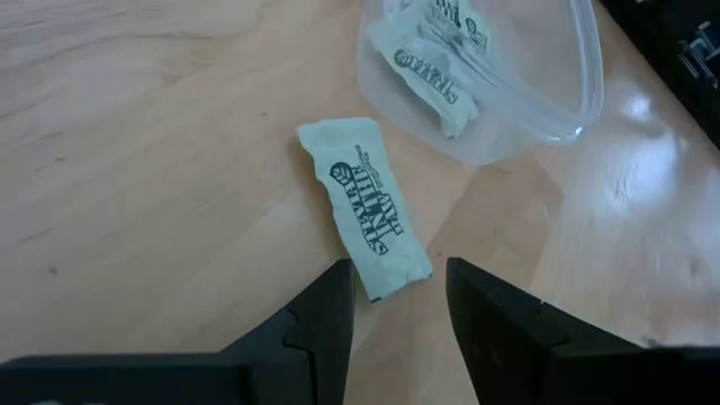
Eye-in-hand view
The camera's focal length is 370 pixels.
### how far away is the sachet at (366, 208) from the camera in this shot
The depth is 11.3 cm.

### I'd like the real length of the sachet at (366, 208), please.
I'd put the sachet at (366, 208) at 5.7 cm.

